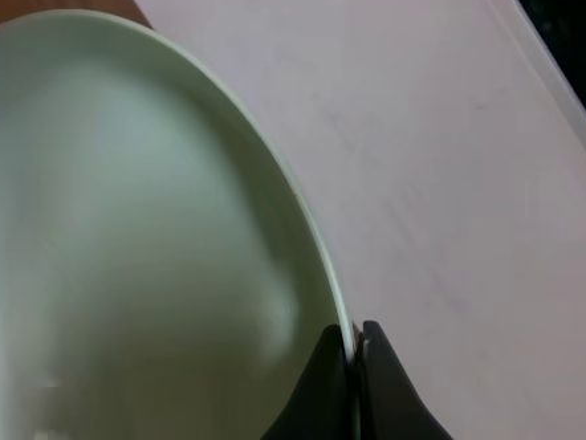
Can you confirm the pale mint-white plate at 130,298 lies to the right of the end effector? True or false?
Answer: false
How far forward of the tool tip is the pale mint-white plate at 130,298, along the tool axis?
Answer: 3.0 cm in the pointing direction.
